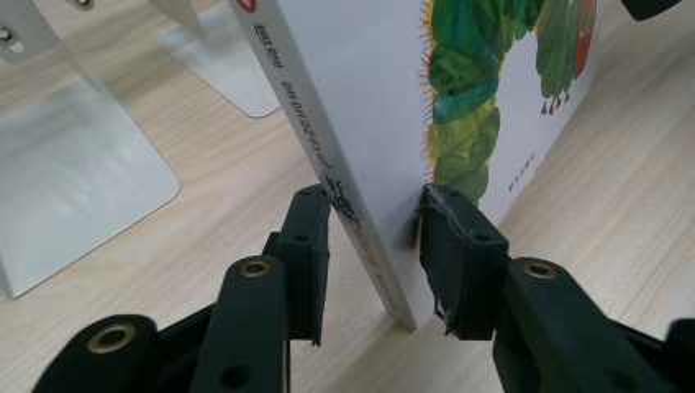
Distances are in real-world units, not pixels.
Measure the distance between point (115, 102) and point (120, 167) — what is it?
61 mm

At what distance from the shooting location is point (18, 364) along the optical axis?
0.13 meters

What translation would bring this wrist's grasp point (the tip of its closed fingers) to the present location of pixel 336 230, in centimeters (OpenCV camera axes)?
(-1.5, 0.9, 4.6)

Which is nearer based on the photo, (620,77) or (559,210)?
(559,210)

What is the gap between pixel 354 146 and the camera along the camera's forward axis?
0.07 metres

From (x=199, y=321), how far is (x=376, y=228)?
0.04 meters

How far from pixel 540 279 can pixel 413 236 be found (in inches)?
1.40

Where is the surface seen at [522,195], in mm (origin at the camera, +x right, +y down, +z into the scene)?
(81, 0, 162)

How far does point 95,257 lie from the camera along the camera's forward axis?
0.16 metres

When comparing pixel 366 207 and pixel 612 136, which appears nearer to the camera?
pixel 366 207

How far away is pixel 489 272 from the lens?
7.2 cm

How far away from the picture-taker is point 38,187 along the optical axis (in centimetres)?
18.6

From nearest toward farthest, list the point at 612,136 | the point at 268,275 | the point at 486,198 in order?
the point at 268,275, the point at 486,198, the point at 612,136

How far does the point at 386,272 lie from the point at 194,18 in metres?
0.20

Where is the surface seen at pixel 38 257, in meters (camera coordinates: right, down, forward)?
(-0.140, 0.028, 0.161)

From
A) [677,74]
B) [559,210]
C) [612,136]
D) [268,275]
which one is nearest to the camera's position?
[268,275]

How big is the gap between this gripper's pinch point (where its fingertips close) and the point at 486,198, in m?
0.04

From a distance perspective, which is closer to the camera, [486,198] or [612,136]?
[486,198]

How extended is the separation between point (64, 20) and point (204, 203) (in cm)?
25.6

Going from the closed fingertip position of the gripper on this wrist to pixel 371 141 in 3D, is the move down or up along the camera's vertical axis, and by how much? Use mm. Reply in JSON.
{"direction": "up", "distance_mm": 18}

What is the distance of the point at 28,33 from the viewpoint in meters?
0.21

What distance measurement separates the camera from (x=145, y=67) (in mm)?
245

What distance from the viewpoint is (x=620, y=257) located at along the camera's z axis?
5.57 inches

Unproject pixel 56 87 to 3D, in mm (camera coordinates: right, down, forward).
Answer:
(-196, -73, 238)

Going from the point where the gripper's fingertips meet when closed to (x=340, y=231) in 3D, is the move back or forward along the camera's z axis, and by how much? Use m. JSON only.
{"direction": "forward", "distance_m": 0.045}

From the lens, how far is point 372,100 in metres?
0.07
